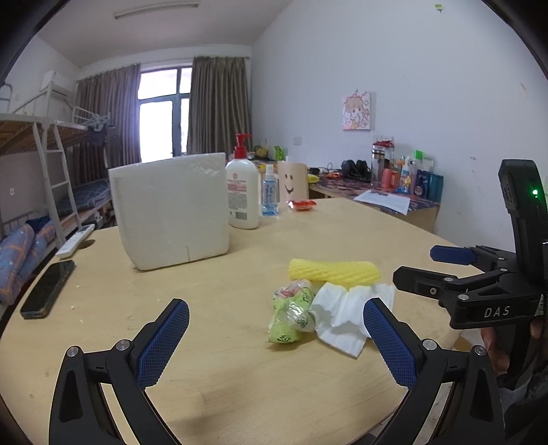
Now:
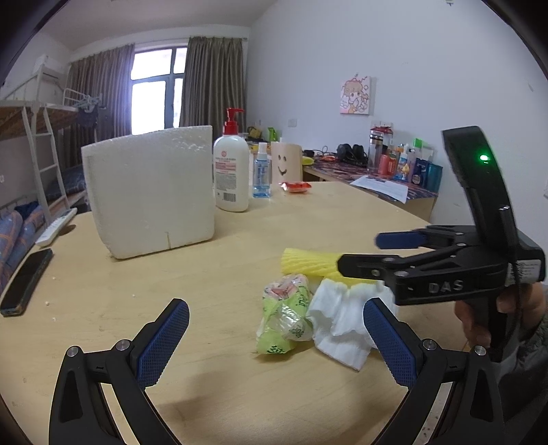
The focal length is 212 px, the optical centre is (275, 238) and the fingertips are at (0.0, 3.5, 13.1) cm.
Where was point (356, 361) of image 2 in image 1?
[353, 349]
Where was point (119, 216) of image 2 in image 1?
[144, 231]
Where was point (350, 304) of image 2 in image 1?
[348, 302]
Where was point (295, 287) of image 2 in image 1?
[300, 289]
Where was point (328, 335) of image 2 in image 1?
[329, 328]
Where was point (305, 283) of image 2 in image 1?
[308, 286]
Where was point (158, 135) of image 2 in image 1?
[177, 161]
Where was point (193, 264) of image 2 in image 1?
[211, 274]
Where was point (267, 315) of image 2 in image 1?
[277, 311]
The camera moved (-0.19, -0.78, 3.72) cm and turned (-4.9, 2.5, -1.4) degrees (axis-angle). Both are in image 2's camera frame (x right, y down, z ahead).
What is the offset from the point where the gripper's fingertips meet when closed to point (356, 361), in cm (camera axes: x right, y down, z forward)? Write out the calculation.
In image 1: (353, 349)
Lens distortion: too large to triangulate
Depth by eye ≈ 13.4 cm
Right of the camera ≈ 6.2 cm
Down from the camera ≈ 9.5 cm
From the fingertips = (right, down, depth) − fingertips = (6.2, 9.5, 13.4) − (0.0, 3.5, 13.1) = (6.2, 6.0, 0.3) cm
If I closed now, would that point be between the fingertips? no
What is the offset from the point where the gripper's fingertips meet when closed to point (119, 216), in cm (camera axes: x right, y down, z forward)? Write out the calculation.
In image 1: (144, 231)
Lens distortion: too large to triangulate
Depth by eye ≈ 20.9 cm
Right of the camera ≈ -19.4 cm
Down from the camera ≈ -2.8 cm
From the fingertips = (right, down, depth) − fingertips = (-19.4, -2.8, 20.9) − (0.0, 3.5, 13.1) = (-19.4, -6.3, 7.8) cm
If I closed now, would that point be between the fingertips? no
